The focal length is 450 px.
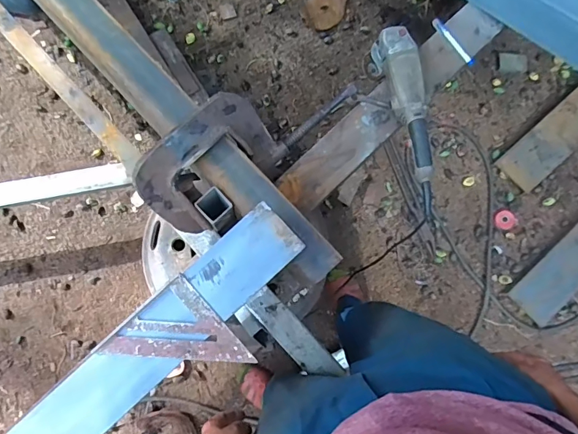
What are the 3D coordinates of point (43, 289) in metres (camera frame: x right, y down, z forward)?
(-0.758, 0.224, 1.332)

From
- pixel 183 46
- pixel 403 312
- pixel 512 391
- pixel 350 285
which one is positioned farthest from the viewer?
pixel 183 46

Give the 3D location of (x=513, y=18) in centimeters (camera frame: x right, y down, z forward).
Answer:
(47.9, -42.6, 101.7)

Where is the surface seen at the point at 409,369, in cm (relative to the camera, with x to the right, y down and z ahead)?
(14.5, 18.5, 56.3)

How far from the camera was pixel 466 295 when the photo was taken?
142.5 cm

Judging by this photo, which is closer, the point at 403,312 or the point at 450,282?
the point at 403,312

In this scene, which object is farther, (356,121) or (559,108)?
(559,108)

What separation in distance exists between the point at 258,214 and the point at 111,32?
17.82 inches

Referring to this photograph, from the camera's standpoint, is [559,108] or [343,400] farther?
[559,108]

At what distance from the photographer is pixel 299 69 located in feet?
4.978

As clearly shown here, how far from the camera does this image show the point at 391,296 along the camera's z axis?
1419 millimetres

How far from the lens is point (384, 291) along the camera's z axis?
1415 mm

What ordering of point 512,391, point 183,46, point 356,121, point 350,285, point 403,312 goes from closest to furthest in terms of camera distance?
point 512,391
point 403,312
point 356,121
point 350,285
point 183,46

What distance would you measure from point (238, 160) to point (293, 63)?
2.739 feet

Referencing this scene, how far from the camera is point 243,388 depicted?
4.367 feet

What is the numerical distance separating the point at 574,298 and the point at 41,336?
1606 mm

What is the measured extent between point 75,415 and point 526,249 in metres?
1.334

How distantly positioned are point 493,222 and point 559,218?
21.1 centimetres

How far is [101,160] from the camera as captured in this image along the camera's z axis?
1420mm

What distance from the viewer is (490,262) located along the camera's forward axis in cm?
143.9

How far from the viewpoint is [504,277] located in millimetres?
1429

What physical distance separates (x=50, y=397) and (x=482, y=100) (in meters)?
1.479

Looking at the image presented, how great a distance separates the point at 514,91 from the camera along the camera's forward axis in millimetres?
1549
